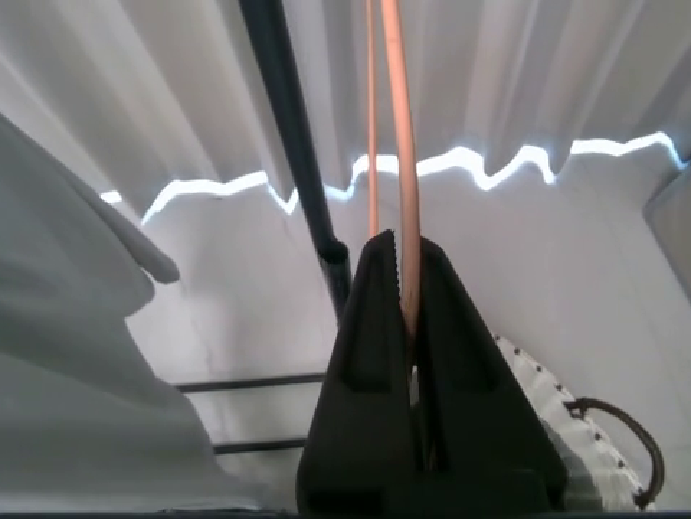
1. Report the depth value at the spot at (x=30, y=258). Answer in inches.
From the viewpoint of this photo, the spot at (x=30, y=258) is 19.7 in away.
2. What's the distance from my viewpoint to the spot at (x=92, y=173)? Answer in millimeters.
The estimated depth of the spot at (x=92, y=173) from the camera is 1294 mm.
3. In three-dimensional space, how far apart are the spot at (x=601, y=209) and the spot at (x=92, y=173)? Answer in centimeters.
The vector from the spot at (x=601, y=209) to the spot at (x=92, y=173) has a length of 139.2 cm.
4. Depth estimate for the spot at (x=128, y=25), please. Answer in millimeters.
Seen from the camera, the spot at (x=128, y=25) lies at a depth of 931 mm.
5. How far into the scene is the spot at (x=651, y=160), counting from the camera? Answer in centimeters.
The camera sees the spot at (x=651, y=160) at a depth of 131.2 cm.
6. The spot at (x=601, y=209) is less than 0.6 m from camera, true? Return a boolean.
False
